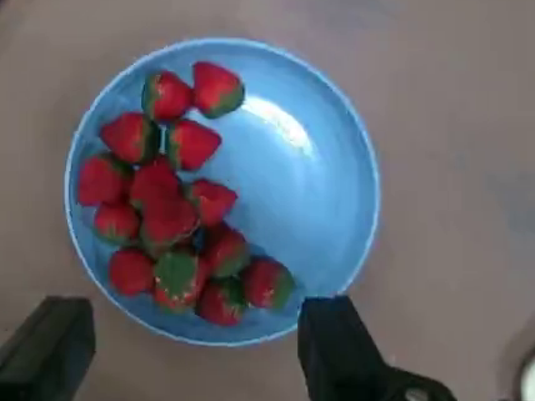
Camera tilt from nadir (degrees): 14
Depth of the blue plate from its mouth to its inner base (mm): 22
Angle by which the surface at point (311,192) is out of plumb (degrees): 88
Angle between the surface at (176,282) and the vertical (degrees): 58
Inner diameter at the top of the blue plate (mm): 190
